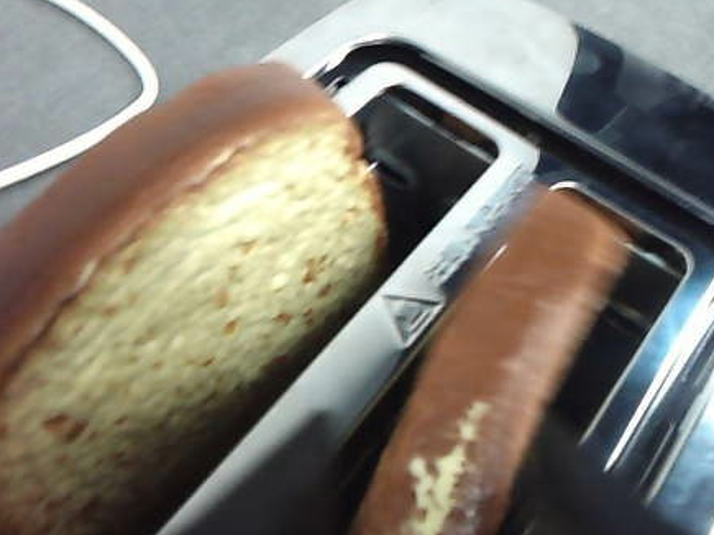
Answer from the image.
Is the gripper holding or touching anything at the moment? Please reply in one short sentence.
The dark, blurry shapes at the bottom edge, likely the gripper's fingers, seem to be at or near the slice on the right, but it's unclear whether they're gripping it.

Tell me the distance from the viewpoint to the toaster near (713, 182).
around 7.0 in

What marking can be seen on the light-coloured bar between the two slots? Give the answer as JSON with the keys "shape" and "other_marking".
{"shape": "triangle", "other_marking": "blurry raised lettering"}

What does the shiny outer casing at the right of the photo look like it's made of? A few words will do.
Polished, chrome-like metal

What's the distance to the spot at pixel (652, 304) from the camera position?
around 6.7 in

